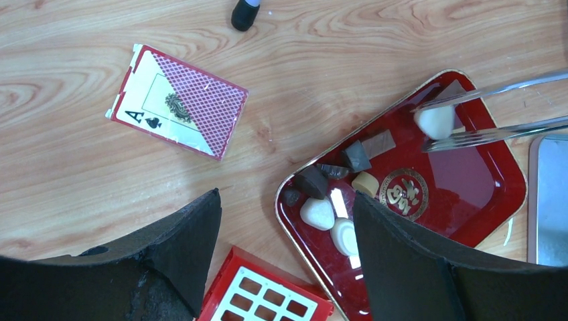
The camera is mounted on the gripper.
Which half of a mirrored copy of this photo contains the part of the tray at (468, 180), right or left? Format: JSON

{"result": "left"}

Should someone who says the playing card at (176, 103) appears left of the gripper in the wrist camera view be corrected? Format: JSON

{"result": "no"}

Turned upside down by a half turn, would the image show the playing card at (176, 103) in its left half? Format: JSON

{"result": "no"}

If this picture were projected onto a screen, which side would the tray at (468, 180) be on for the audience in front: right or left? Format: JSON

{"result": "right"}

